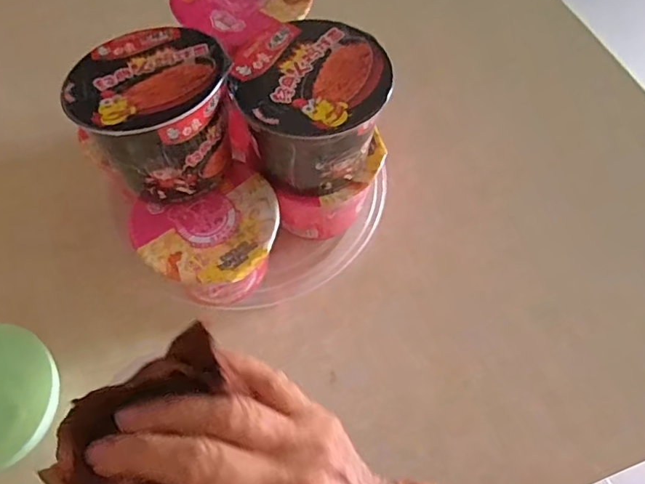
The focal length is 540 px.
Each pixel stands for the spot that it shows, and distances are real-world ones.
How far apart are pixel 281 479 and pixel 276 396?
0.036m

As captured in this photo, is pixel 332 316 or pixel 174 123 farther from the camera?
pixel 332 316

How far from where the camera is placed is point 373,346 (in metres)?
0.399

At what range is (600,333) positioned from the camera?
41.2 centimetres

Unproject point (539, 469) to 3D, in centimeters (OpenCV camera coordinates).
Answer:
(14.6, 15.3, 36.8)

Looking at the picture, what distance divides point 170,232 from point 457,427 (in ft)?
0.783

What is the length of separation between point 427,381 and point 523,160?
0.211 metres

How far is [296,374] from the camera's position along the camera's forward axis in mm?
388

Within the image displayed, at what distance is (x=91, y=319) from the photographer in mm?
407

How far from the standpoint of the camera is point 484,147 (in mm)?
492

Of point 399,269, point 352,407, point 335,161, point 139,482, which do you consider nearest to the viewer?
point 139,482

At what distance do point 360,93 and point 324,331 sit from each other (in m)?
0.175

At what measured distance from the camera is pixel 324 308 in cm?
41.0

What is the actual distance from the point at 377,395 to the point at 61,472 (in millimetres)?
232

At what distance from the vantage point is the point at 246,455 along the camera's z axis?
20.2cm

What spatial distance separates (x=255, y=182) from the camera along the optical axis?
371 mm

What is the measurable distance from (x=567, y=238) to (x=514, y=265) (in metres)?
0.047

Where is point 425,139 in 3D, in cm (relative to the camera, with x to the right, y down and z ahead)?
(9.4, -9.5, 50.6)

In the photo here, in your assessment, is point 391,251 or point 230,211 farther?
point 391,251

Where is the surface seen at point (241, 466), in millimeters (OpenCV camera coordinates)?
(-30, 84, 199)

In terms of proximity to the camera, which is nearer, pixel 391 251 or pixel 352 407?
pixel 352 407

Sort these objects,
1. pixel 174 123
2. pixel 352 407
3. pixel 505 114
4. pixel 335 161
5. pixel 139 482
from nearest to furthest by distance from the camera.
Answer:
pixel 139 482
pixel 174 123
pixel 335 161
pixel 352 407
pixel 505 114

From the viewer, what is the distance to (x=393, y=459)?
1.216 feet
